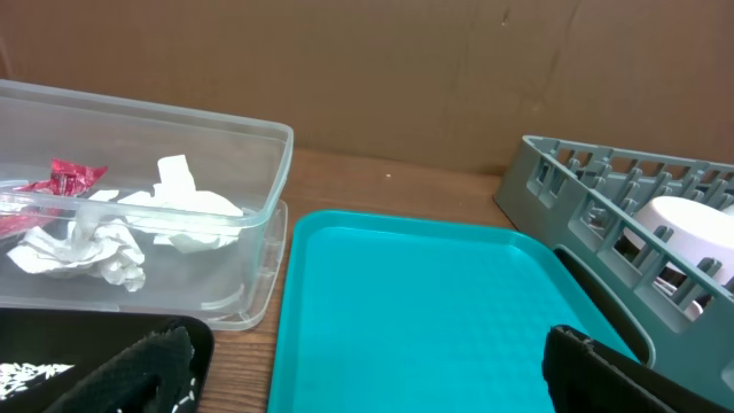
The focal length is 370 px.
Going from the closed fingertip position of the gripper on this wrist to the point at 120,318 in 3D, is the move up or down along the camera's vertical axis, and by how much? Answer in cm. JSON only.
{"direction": "down", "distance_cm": 3.8}

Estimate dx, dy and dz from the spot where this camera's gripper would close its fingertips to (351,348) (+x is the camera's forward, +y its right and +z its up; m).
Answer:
(0.195, -0.012, -0.076)

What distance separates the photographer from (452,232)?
0.45 m

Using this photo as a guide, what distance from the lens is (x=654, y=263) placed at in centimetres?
32.4

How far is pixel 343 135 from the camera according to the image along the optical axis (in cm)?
60.7

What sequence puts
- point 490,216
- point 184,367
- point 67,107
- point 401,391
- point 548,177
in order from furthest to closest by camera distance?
point 490,216 > point 548,177 > point 67,107 > point 401,391 > point 184,367

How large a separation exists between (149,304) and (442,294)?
254mm

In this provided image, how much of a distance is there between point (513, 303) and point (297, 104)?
0.41 m

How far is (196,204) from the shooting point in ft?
1.13

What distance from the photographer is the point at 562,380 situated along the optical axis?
0.09 m

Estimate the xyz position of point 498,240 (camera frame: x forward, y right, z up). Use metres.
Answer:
(0.457, 0.159, -0.040)

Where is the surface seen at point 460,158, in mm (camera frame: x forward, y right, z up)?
(638, 157, 83)

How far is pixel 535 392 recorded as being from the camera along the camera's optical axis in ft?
0.94

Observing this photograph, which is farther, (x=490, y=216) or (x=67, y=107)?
(x=490, y=216)

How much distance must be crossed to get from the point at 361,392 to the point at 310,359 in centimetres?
4.5

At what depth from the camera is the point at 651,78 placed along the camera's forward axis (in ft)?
1.93

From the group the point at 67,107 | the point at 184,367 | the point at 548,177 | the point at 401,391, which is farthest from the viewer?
the point at 548,177

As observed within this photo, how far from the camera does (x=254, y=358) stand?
0.27m

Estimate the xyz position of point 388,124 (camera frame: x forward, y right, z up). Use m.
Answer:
(0.600, 0.032, 0.133)

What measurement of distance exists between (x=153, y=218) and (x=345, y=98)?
402 millimetres

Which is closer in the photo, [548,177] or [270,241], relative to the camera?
[270,241]

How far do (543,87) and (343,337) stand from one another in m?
0.51

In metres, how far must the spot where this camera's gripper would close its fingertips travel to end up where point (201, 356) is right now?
0.18

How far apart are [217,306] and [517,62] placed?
529 mm

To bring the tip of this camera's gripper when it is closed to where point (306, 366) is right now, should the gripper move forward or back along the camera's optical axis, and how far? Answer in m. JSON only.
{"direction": "forward", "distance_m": 0.174}

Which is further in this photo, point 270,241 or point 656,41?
point 656,41

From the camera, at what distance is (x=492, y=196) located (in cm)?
58.3
